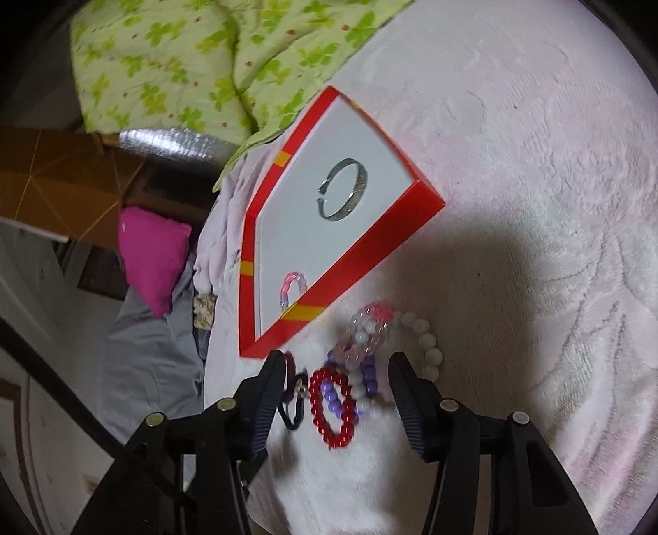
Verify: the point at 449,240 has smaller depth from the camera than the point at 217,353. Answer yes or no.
Yes.

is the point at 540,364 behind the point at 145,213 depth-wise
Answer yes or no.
No.

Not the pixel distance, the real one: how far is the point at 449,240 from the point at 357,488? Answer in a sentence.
In the real scene, the point at 449,240 and the point at 357,488 are separated by 179 mm, point to point.

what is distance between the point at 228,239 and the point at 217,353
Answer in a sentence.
The point at 228,239 and the point at 217,353 are 269 mm apart.

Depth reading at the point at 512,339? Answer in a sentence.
In camera coordinates, the point at 512,339 has a depth of 94 mm.

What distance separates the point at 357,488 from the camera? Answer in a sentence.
Relative to the camera, the point at 357,488 sits at a depth of 141 mm.

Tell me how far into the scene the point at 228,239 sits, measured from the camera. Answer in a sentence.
The point at 228,239 lies at roughly 549 mm from the camera.

